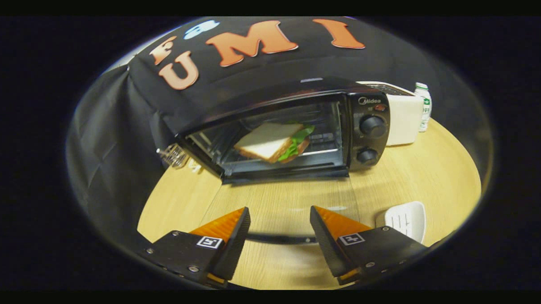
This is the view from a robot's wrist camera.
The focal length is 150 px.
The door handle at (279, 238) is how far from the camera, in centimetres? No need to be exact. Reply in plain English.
The door handle at (279, 238) sits about 22 cm away.
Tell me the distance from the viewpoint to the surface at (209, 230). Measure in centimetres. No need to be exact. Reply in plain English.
Approximately 9 cm.
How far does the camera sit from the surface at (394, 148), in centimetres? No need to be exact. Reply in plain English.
Somewhere near 26 cm.
